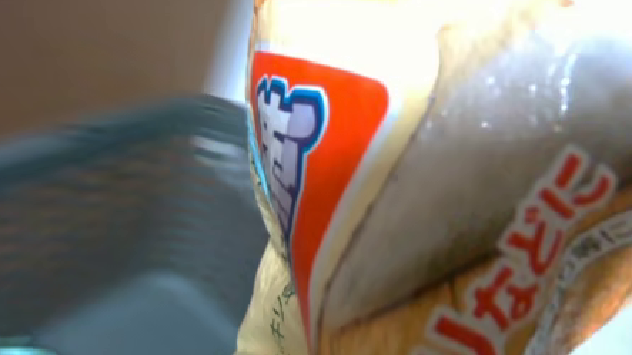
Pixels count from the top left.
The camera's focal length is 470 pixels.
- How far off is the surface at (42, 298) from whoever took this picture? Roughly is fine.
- Roughly 45 centimeters.
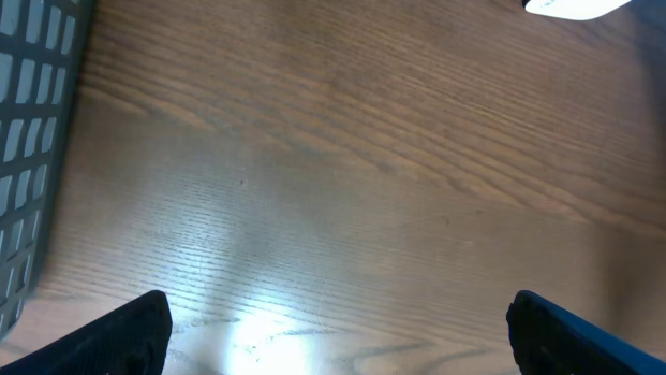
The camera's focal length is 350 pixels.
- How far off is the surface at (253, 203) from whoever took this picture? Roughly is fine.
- Roughly 34 centimeters.
